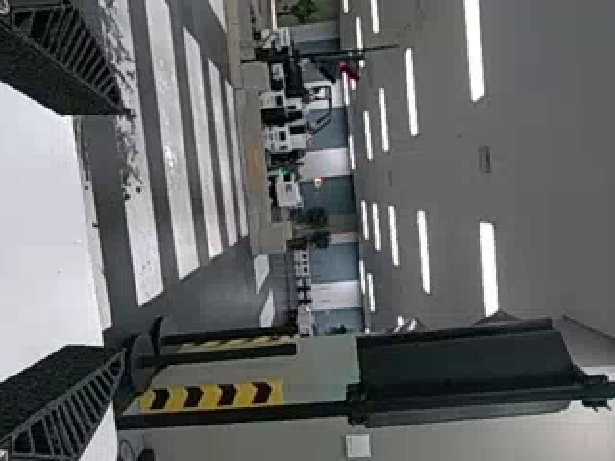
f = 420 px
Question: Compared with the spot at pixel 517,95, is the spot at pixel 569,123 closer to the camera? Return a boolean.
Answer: true

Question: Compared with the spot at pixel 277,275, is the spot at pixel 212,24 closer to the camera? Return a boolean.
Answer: true

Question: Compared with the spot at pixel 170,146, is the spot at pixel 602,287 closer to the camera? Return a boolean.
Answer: true

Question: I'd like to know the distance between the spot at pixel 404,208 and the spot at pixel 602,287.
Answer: roughly 4.92 m

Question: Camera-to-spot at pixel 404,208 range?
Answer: The spot at pixel 404,208 sits about 7.41 m away.

